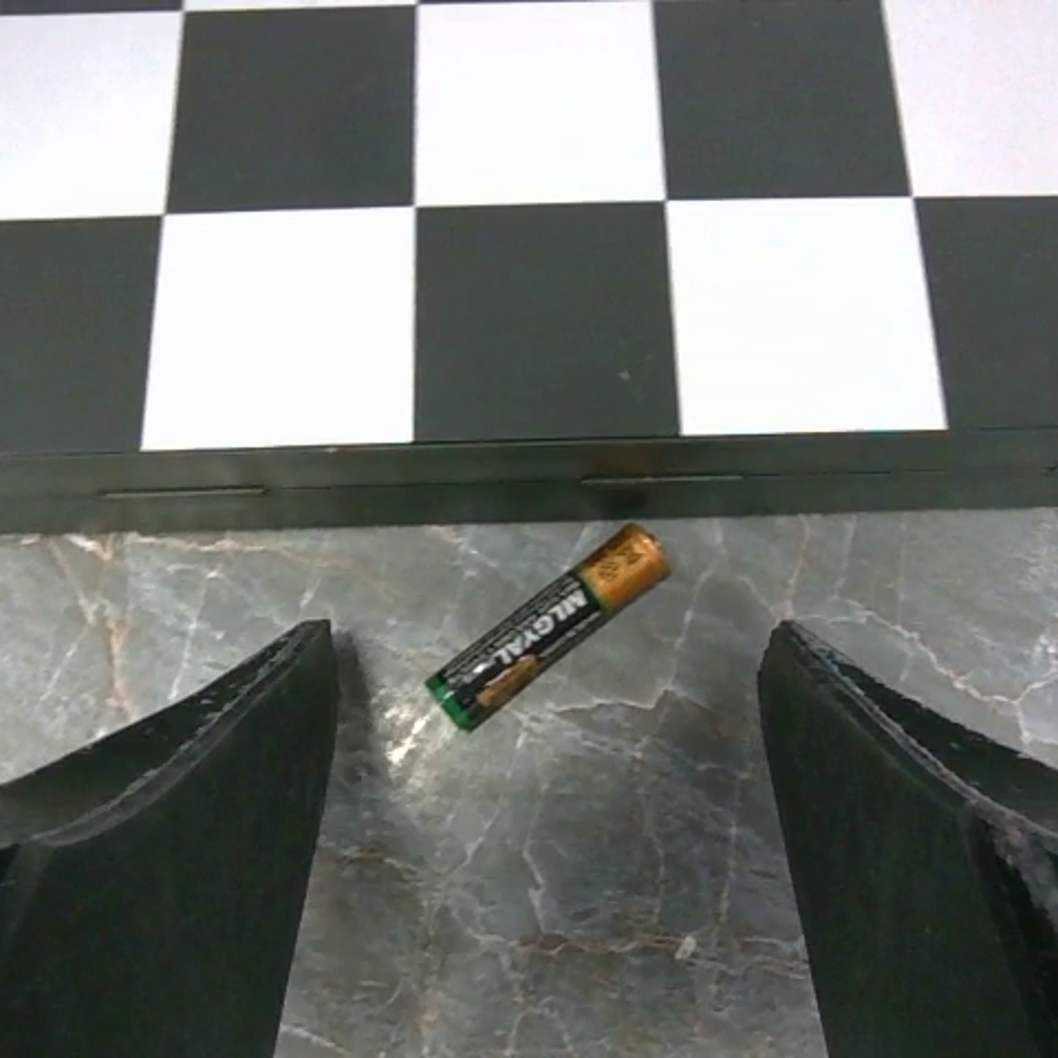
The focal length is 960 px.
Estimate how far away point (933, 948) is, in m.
0.08
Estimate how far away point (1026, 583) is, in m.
0.16
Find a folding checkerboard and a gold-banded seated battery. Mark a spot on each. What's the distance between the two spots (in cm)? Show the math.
Folding checkerboard: at (256, 263), depth ≈ 13.1 cm
Gold-banded seated battery: at (607, 583), depth ≈ 14.9 cm
Gap in the image plane ≈ 6.7 cm
Depth gap = 14.9 − 13.1 = 1.8 cm
Straight-line distance = √(gap in the image plane² + depth gap²) = √(6.7² + 1.8²) = 6.9 cm
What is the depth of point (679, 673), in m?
0.15
